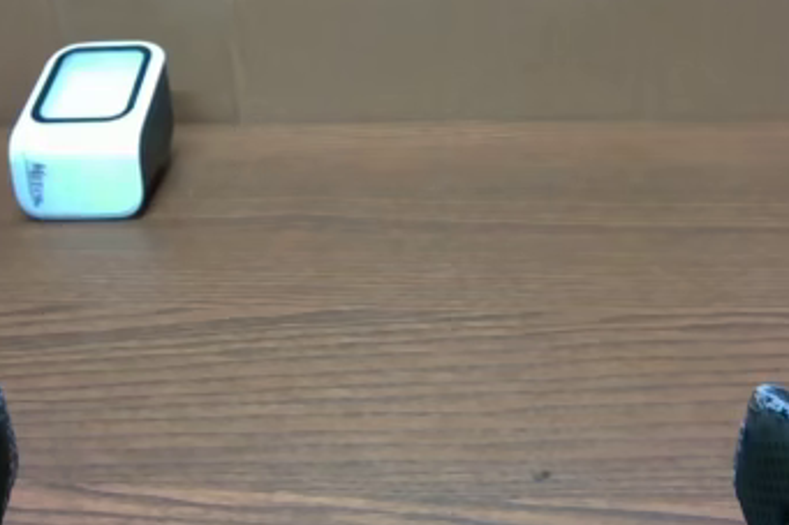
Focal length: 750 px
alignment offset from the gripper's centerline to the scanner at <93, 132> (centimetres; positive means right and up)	(-18.7, -12.4)
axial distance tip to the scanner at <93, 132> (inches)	15.1
